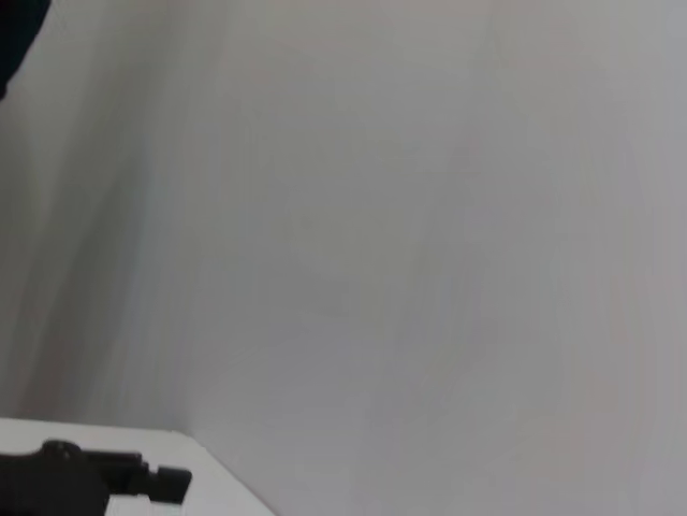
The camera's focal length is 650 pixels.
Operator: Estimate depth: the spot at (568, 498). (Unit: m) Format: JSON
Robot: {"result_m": 0.398}
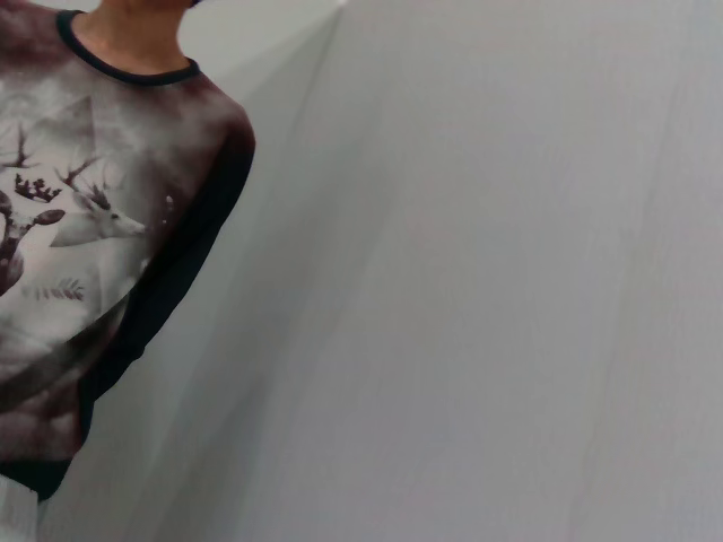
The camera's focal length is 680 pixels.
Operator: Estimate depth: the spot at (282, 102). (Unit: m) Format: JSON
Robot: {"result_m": 1.502}
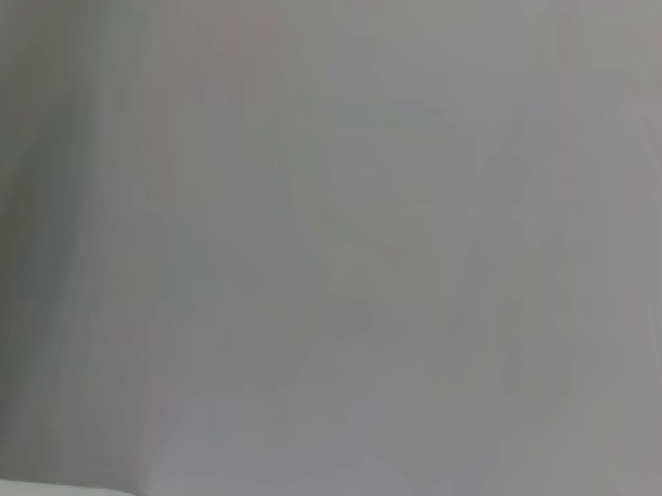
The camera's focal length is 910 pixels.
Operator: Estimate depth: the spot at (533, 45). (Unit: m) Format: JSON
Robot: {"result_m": 0.522}
